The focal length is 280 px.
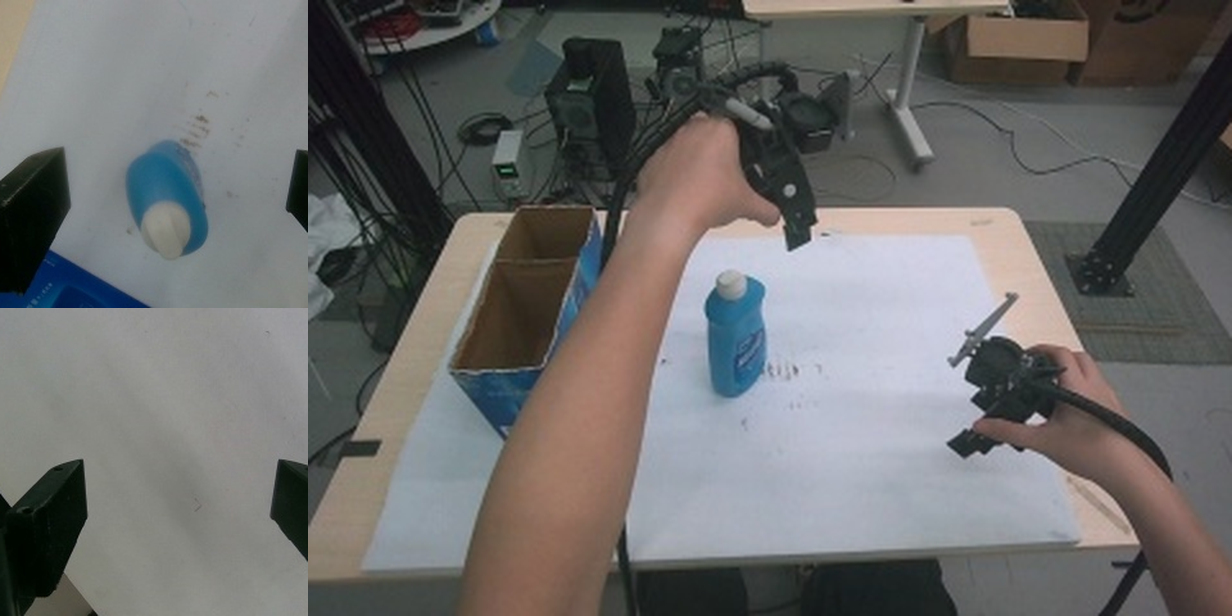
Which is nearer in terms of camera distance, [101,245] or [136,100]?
[136,100]

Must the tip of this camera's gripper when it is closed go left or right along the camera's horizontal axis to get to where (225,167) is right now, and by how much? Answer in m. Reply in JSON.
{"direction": "right", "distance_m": 0.083}

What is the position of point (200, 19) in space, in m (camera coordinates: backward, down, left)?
(-0.342, -0.165, -0.057)

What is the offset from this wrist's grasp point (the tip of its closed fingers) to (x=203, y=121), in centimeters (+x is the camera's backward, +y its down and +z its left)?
(-24.1, -4.9, -5.4)

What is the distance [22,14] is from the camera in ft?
1.22

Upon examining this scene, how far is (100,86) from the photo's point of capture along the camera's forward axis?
0.36 meters

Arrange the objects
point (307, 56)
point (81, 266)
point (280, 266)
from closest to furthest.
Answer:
point (307, 56)
point (280, 266)
point (81, 266)

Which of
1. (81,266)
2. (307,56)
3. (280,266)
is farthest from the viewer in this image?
(81,266)

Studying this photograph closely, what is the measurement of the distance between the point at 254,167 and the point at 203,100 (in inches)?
4.19

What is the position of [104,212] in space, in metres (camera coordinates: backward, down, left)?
(-0.384, 0.081, 0.068)

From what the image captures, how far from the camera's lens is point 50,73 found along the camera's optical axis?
0.37 metres

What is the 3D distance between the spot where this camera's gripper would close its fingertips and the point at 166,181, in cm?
9.1

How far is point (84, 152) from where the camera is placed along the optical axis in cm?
37.8

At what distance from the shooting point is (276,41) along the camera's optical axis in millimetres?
335

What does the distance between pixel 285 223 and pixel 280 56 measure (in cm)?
21.0

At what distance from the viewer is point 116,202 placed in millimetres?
381

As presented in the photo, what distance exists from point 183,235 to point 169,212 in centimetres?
1.6

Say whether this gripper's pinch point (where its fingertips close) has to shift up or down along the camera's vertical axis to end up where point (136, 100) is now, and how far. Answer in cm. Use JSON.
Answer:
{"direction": "up", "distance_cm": 7.7}

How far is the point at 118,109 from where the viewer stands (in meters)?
0.37

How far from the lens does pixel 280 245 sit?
1.184 ft

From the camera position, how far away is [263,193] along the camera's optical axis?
1.168 ft

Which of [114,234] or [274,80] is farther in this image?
[114,234]

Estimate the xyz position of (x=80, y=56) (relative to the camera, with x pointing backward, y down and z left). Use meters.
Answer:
(-0.363, -0.129, 0.097)

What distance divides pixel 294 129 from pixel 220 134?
9.0 cm

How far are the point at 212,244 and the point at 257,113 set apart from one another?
0.18 metres

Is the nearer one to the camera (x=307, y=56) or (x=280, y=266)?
(x=307, y=56)

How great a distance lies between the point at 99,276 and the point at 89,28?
1.112 ft
